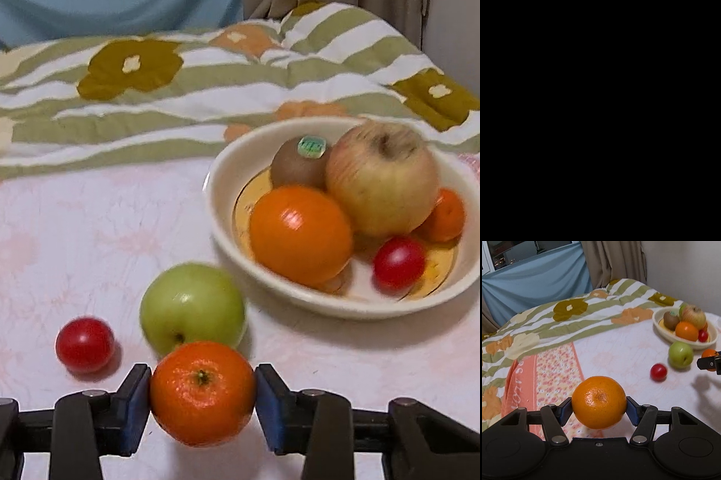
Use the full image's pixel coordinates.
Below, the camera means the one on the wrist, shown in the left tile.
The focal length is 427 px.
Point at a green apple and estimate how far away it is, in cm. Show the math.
Pixel: (192, 305)
Endpoints: (138, 314), (245, 301)
Size in the image = sqrt((245 - 138)^2 + (314 - 301)^2) = 108 px
Actual size: about 5.4 cm
Distance = focal length * actual size / size in the image = 427 * 5.4 / 108 = 21.4 cm
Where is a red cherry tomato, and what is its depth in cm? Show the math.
Pixel: (85, 345)
Endpoints: (85, 317), (85, 373)
Size in the image = 373 - 317 = 56 px
Actual size: about 3.0 cm
Distance = focal length * actual size / size in the image = 427 * 3.0 / 56 = 22.9 cm
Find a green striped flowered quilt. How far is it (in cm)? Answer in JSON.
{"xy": [137, 89], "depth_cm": 83.7}
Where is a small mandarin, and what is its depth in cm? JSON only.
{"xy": [202, 390], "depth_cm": 12.1}
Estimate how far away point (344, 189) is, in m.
0.228
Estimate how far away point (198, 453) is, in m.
0.195
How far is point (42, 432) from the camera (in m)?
0.090
